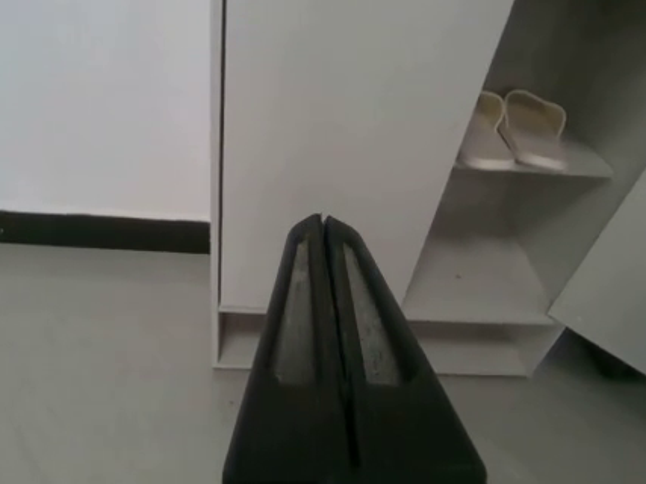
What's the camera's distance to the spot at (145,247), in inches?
31.3
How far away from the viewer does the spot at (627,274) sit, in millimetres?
588
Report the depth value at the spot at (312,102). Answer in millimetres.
423
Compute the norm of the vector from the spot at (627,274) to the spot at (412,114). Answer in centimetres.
33.8
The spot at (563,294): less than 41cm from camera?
No
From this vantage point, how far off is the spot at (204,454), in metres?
0.574
